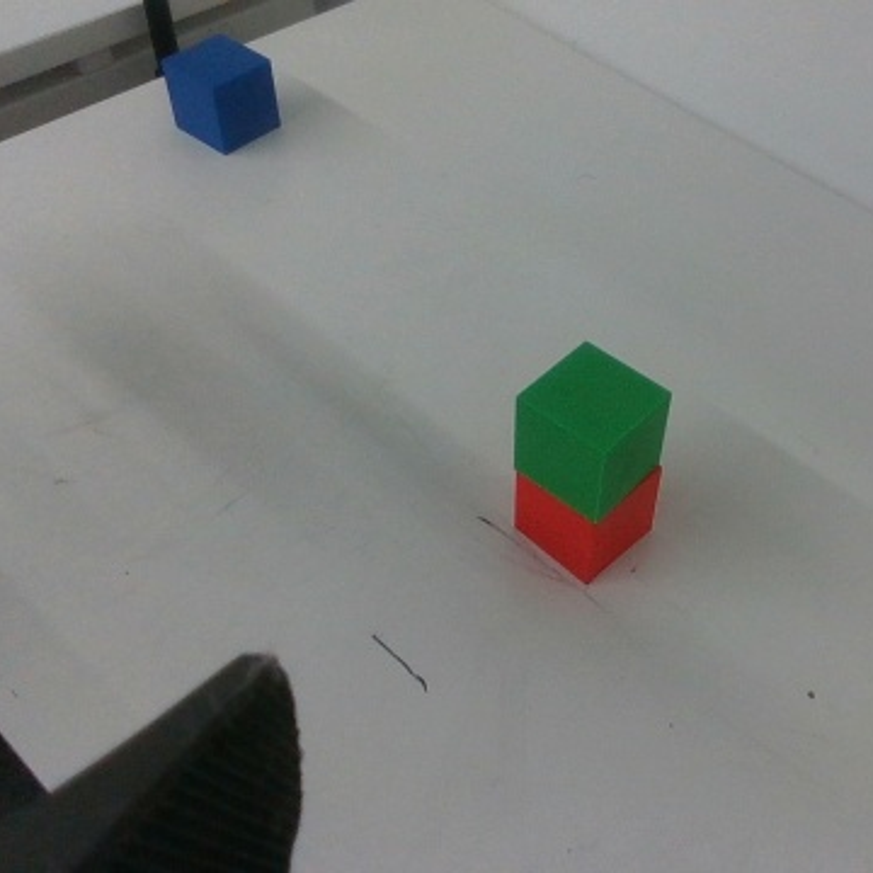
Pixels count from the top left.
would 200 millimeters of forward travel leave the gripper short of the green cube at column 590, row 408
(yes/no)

yes

